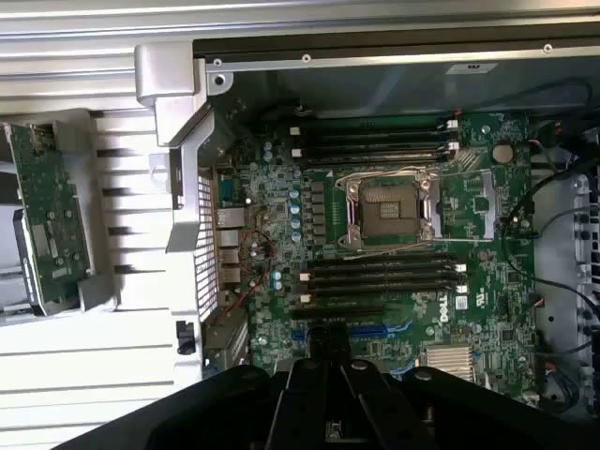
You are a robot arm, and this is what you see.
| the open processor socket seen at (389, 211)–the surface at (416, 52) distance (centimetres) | 17.4 |
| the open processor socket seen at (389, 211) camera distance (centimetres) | 35.9 |
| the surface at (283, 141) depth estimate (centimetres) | 35.8 |
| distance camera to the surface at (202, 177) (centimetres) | 29.4 |
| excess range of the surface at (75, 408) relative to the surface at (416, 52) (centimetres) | 17.3 |
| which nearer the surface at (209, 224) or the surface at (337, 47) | surface at (337, 47) |
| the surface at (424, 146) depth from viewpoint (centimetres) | 35.6 |
